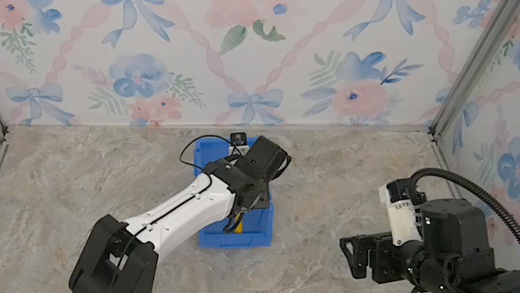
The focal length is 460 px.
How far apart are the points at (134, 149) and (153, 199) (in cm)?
16.9
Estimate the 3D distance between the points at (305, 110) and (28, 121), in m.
0.75
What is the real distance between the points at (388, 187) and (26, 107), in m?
0.92
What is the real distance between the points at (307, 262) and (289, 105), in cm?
43.7
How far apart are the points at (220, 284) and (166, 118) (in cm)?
49.1
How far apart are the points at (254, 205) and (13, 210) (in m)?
0.61
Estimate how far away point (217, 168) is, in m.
0.71
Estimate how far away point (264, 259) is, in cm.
98.7
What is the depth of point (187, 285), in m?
0.95
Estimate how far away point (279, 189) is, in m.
1.10
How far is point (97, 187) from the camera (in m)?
1.10
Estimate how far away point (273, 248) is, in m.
1.00
